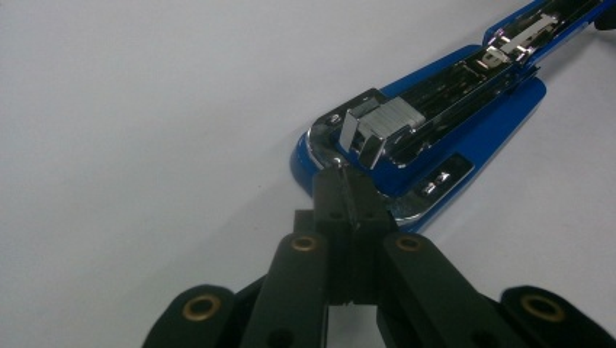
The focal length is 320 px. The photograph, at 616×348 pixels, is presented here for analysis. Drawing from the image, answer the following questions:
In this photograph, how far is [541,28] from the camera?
0.147m

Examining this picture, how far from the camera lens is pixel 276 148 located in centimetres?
13.4

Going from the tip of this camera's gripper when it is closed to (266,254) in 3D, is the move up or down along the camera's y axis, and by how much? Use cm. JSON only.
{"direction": "down", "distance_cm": 2.0}

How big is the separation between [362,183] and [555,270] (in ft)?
0.292

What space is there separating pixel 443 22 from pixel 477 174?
123 mm

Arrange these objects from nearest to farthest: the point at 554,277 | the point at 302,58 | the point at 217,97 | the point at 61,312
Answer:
1. the point at 61,312
2. the point at 554,277
3. the point at 217,97
4. the point at 302,58

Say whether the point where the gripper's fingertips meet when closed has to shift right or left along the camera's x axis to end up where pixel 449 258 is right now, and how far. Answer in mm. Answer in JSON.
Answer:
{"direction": "right", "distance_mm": 42}

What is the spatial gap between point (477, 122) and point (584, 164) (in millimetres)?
61

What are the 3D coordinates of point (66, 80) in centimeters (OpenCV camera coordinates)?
(-11.0, -4.3, 14.3)

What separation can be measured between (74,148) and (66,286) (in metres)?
0.055

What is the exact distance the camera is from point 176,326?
0.169 feet

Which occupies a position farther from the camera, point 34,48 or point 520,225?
point 34,48

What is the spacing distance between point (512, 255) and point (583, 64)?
0.155 meters

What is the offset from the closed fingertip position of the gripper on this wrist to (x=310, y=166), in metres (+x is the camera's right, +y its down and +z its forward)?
(-0.009, -0.011, 0.005)

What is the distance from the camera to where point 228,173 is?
0.124 metres

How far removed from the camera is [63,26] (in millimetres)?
162

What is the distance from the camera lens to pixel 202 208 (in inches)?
4.55

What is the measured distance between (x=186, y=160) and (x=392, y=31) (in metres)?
0.144

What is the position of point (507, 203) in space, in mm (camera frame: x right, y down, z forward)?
(83, 12, 130)

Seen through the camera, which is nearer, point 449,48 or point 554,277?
point 554,277

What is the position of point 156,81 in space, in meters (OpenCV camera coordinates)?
(-0.072, -0.044, 0.148)

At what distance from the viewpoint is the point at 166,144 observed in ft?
0.424

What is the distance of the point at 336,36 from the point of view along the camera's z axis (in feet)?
0.595

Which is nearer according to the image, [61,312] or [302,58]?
[61,312]

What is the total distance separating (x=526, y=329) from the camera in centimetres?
5.1

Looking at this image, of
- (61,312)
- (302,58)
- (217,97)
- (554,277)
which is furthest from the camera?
(302,58)

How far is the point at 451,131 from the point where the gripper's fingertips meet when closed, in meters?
0.049
